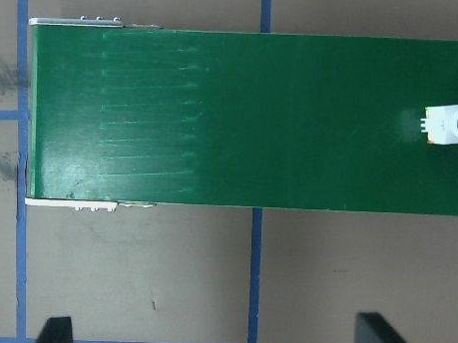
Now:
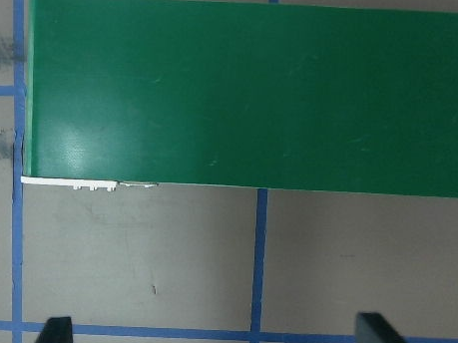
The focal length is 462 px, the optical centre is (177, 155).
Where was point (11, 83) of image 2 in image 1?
[15, 107]
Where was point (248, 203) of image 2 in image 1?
[244, 221]
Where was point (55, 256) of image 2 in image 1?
[57, 274]
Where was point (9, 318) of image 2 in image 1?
[13, 335]
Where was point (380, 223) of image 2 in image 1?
[371, 239]
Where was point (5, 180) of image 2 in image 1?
[9, 201]
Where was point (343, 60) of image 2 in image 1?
[331, 85]
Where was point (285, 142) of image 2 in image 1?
[277, 163]
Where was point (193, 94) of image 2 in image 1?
[188, 118]
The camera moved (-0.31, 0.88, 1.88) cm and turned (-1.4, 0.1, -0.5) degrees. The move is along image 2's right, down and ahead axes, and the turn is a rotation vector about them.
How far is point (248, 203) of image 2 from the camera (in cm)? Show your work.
Same point in image 1: (244, 221)
Lens distortion: small
Without the rotation = (244, 221) rotated by (1.4, -0.1, 0.5) degrees = (242, 210)
Disparity in y = 210 − 203 = 7 px, too small to triangulate
Depth ≈ 45.4 cm
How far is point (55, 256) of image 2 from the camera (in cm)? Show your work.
Same point in image 1: (57, 274)
Lens distortion: small
Without the rotation = (57, 274) rotated by (1.4, -0.1, 0.5) degrees = (56, 261)
Disparity in y = 261 − 256 = 5 px, too small to triangulate
Depth ≈ 46.3 cm
